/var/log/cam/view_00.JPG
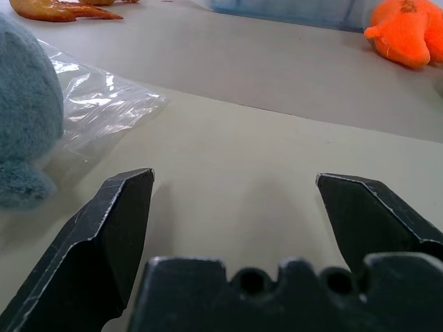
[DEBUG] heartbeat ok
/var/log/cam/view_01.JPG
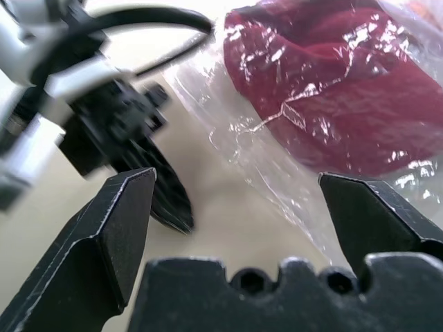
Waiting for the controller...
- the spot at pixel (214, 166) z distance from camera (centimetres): 18.9
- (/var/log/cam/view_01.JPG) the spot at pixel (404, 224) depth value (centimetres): 6.1
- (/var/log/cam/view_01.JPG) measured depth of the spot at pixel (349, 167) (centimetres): 15.6
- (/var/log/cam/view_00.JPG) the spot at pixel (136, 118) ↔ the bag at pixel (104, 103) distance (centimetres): 2.2
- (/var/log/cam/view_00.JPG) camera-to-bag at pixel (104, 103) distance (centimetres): 15.8
